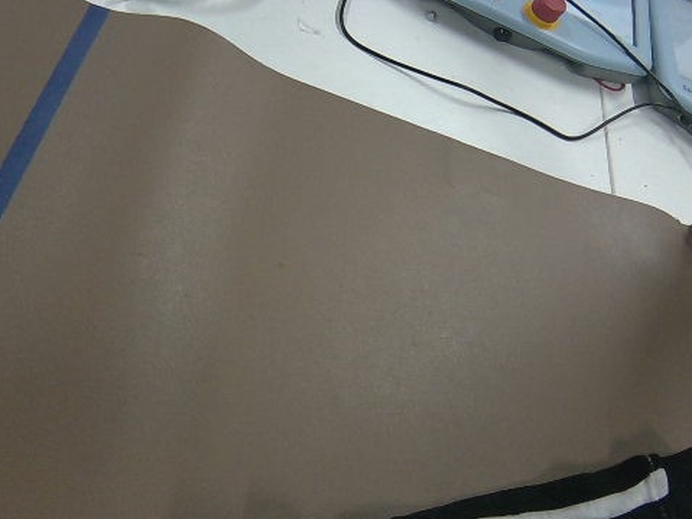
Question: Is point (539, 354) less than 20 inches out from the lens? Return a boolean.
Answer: true

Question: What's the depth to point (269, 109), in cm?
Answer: 34.6 centimeters

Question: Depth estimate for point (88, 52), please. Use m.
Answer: 0.321 meters

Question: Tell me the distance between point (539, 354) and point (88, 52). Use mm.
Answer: 265 millimeters

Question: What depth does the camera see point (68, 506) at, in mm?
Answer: 227 millimeters

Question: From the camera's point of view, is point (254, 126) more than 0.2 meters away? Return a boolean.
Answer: true

